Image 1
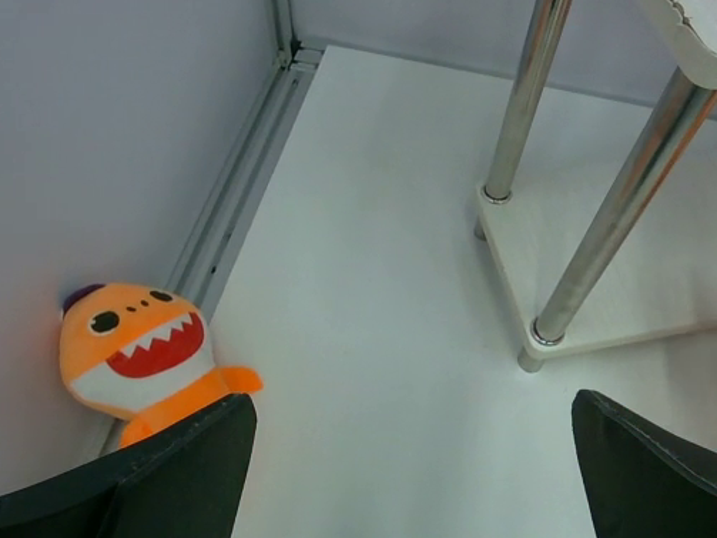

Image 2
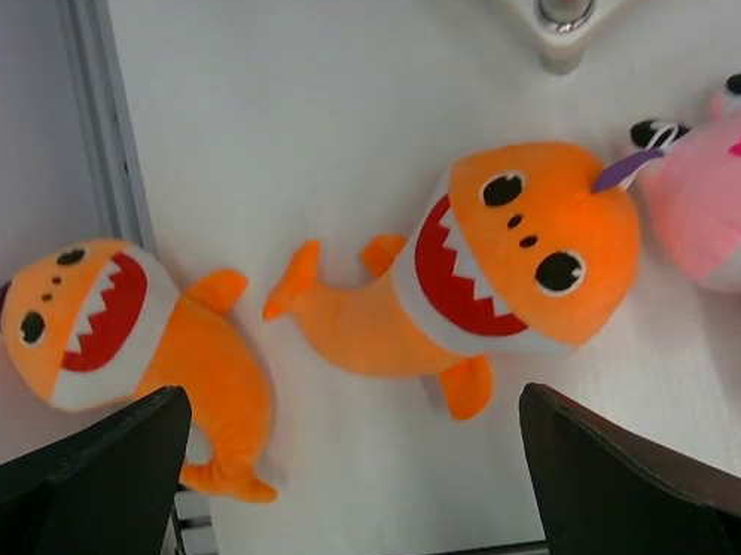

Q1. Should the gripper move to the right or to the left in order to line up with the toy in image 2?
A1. Right

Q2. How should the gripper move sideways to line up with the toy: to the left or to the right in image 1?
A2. Left

